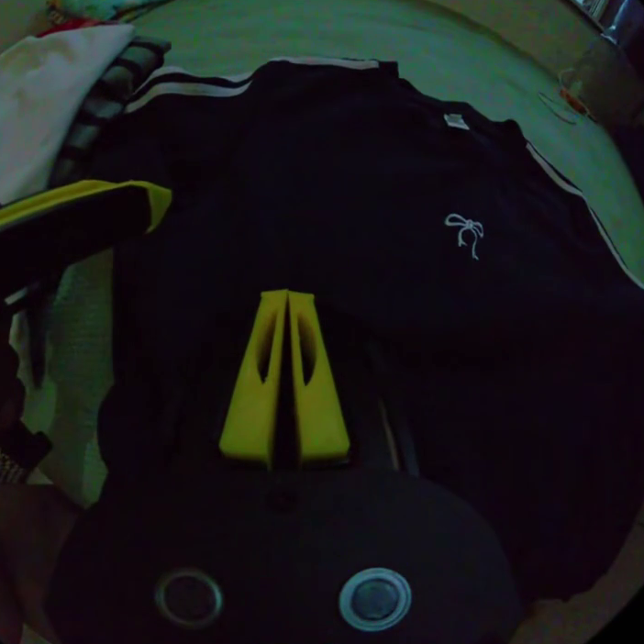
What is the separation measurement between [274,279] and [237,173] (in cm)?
10.5

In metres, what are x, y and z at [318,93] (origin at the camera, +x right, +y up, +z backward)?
(0.004, 0.248, -0.216)

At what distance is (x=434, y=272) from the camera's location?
0.662ft

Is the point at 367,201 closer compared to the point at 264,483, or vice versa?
the point at 264,483

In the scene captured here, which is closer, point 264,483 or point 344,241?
point 264,483

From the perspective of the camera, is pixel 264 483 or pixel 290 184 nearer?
pixel 264 483

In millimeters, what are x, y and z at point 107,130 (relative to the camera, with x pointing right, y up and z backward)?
(-220, 201, -163)

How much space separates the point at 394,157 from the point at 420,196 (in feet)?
0.159

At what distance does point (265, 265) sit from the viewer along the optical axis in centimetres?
18.3

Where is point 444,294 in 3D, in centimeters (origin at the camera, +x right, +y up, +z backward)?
(10.0, 2.1, -19.9)

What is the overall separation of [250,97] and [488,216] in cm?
28.2

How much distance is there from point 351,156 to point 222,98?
165 millimetres

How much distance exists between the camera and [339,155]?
0.209 m

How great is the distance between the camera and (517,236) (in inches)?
8.84

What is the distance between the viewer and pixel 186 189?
0.606 feet

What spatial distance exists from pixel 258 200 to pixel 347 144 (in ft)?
0.348

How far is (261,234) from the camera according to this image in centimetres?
18.7

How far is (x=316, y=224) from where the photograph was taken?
19.5cm

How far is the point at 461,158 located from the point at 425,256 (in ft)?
0.475

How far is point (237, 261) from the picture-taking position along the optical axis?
180 mm

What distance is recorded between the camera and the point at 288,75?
215 millimetres
